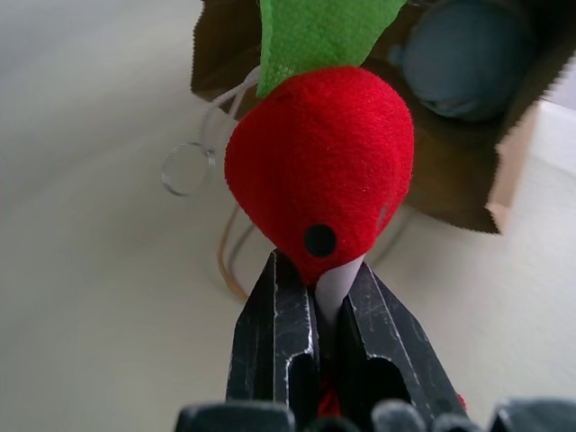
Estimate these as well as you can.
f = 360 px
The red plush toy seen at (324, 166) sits 61 mm from the camera.
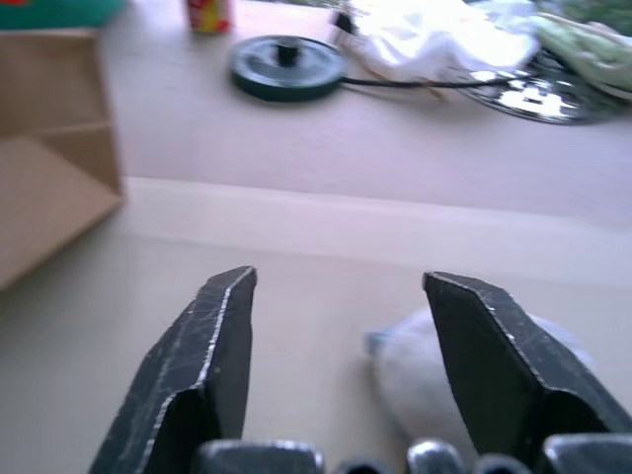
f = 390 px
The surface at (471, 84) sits 390 mm from the camera.
